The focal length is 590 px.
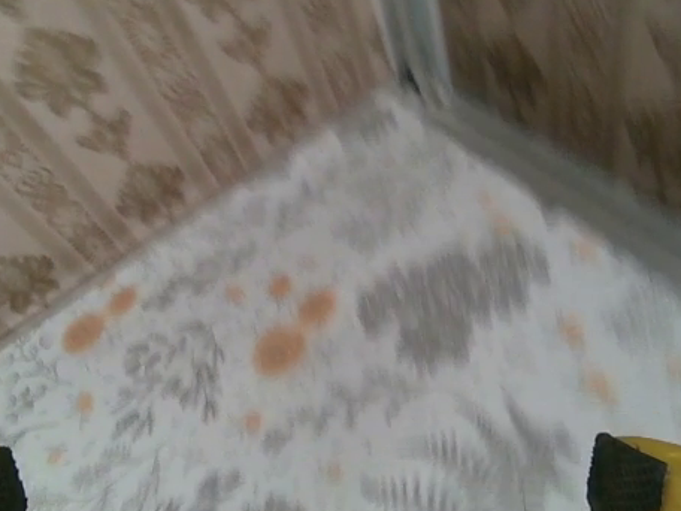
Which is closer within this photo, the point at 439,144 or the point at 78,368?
the point at 78,368

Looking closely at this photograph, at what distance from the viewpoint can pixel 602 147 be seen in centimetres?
44.9

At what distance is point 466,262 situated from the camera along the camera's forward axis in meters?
0.413

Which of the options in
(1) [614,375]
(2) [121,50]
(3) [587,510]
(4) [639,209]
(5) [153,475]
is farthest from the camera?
(2) [121,50]

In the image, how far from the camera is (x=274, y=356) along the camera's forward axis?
1.338ft

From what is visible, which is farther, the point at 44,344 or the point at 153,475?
the point at 44,344

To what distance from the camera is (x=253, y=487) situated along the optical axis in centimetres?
35.5

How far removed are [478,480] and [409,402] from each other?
0.196 ft

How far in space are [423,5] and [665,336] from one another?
1.095 feet

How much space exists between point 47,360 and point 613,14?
1.573ft

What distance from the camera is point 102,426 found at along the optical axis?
41.1 centimetres

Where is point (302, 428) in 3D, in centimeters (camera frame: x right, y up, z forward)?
(-2.5, -10.9, 37.0)

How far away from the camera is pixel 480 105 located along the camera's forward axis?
51.5 centimetres

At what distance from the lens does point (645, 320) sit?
354 mm

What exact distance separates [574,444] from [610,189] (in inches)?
7.48

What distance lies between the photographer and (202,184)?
54.1 cm

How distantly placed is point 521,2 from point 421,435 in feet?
1.012

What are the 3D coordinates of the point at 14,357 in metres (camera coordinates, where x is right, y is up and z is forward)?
(-0.277, -0.087, 0.475)

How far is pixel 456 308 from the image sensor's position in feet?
1.290

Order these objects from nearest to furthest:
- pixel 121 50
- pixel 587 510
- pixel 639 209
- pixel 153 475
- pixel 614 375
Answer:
1. pixel 587 510
2. pixel 614 375
3. pixel 153 475
4. pixel 639 209
5. pixel 121 50

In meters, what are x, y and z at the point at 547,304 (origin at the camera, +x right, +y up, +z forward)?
(0.130, -0.031, 0.378)

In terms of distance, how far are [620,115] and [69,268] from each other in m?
0.464

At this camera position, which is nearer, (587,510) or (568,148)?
(587,510)
